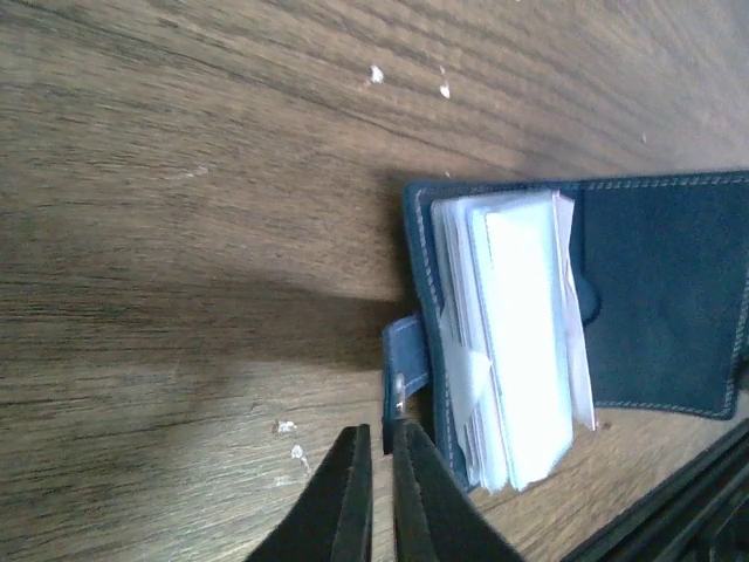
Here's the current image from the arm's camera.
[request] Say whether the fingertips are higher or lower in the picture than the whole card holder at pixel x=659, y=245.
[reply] Lower
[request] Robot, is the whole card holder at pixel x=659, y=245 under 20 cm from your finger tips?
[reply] Yes
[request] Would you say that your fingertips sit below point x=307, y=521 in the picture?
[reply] No
